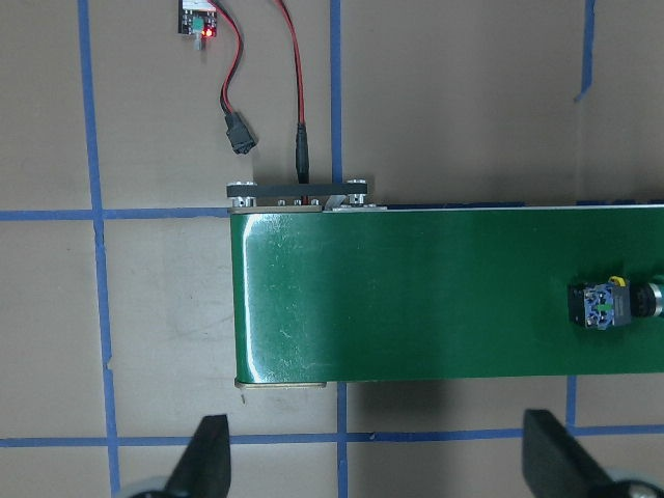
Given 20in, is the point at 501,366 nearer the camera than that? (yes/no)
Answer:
Yes.
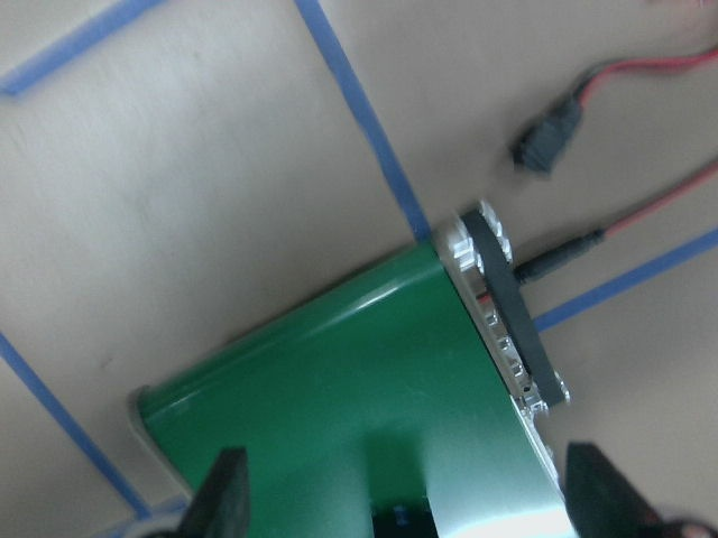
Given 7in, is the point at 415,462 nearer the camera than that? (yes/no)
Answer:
No.
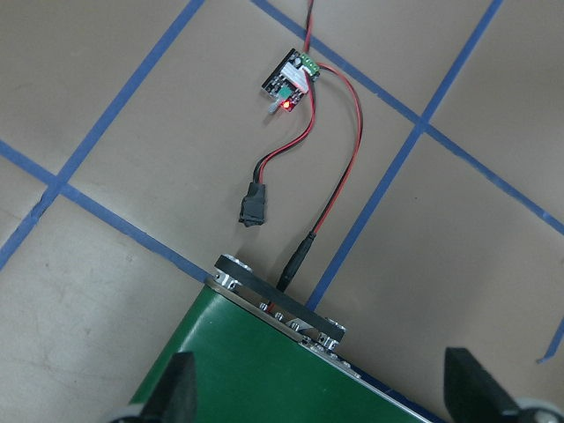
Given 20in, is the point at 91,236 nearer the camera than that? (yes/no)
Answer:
Yes.
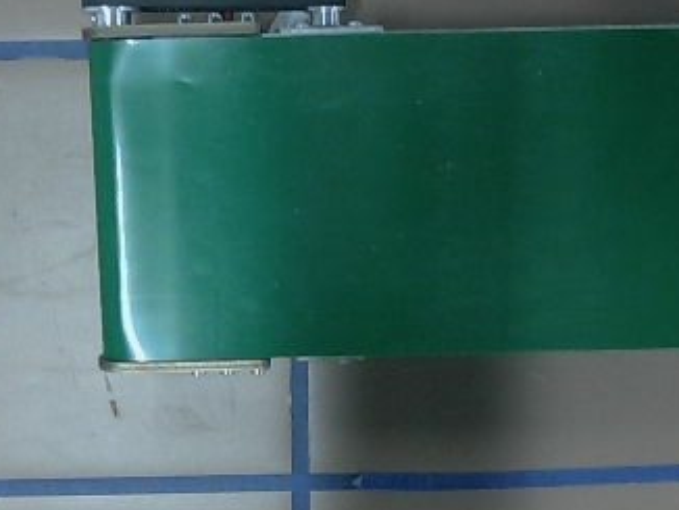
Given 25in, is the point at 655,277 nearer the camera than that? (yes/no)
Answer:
Yes.
